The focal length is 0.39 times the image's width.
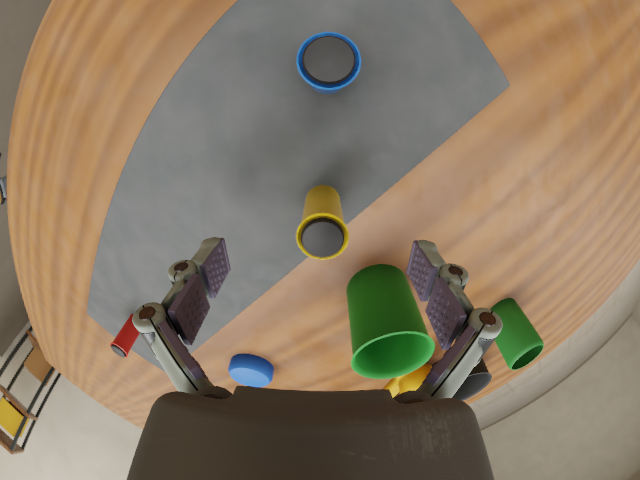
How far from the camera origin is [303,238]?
146mm

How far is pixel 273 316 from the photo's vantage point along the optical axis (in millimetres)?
277

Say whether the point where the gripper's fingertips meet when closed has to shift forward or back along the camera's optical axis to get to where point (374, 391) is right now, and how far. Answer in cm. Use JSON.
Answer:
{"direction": "back", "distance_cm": 8.9}

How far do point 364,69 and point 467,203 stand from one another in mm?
149

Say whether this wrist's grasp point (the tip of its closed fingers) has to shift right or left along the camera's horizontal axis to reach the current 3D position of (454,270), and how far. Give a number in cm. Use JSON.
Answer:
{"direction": "right", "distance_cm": 6.5}

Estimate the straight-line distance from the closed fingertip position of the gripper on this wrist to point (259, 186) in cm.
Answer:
9.2

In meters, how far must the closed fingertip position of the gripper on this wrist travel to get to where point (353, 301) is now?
0.10

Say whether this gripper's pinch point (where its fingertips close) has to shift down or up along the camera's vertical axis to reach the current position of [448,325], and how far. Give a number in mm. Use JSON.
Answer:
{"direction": "down", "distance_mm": 27}

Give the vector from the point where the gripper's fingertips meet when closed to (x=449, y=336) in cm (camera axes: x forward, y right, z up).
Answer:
(-5.2, 5.4, -3.1)

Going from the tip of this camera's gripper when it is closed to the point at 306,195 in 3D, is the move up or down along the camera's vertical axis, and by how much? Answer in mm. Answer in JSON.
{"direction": "up", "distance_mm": 45}

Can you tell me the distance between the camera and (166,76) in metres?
0.15

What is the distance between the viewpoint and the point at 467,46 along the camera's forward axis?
0.13 metres

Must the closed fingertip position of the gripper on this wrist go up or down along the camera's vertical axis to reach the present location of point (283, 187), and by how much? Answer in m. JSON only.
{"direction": "up", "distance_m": 0.051}

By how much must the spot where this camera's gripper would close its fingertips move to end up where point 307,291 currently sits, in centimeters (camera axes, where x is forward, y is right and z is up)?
(11.7, -1.2, -4.5)

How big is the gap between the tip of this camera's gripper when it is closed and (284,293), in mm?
133

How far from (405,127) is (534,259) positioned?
0.25m

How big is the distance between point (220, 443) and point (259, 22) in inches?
8.80

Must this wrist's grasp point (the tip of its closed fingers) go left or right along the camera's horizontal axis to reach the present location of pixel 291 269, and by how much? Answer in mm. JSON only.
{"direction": "left", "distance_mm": 27}

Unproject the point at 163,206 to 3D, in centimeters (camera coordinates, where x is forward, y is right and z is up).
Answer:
(20.6, -15.1, 3.2)

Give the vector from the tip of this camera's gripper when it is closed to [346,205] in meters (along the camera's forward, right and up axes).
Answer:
(0.065, 0.023, 0.037)
